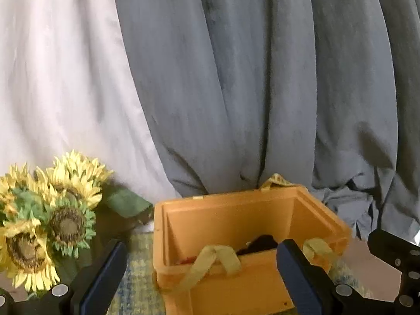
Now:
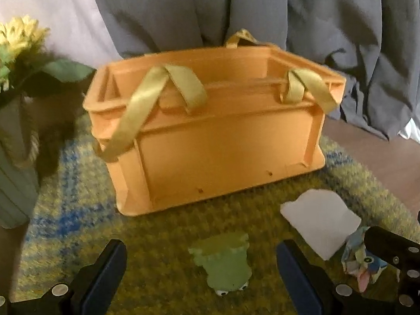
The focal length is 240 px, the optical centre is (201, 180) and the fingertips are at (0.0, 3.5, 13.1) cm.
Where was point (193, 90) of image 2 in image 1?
[232, 266]
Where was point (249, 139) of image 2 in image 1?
[270, 284]
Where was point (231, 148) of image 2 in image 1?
[256, 291]
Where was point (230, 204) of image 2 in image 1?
out of view
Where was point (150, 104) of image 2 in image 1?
[202, 274]
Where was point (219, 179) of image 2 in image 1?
[245, 308]
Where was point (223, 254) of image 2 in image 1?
out of view
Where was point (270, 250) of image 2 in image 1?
out of view
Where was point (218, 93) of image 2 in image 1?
[250, 264]
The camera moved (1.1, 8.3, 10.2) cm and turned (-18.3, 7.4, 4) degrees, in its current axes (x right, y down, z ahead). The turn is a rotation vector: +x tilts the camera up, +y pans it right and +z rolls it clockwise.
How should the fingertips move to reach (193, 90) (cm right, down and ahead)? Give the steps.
Same point in image 1: (232, 266)
Lens distortion: too large to triangulate
Depth by eye: about 18.5 cm
Right of the camera: about -0.6 cm
Down from the camera: about -7.3 cm
Offset = (right, down, depth) - fingertips = (-0.6, -7.3, 18.5) - (0.0, 3.5, 13.1) = (-0.6, -10.8, 5.4) cm
Would closing now pinch that exact spot? no
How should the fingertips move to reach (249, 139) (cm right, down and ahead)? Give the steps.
Same point in image 1: (270, 284)
Lens distortion: too large to triangulate
Depth by eye: about 25.5 cm
Right of the camera: about 5.3 cm
Down from the camera: about -4.5 cm
Offset = (right, down, depth) - fingertips = (5.3, -4.5, 25.5) - (0.0, 3.5, 13.1) = (5.3, -8.0, 12.4) cm
Would closing now pinch that exact spot? no
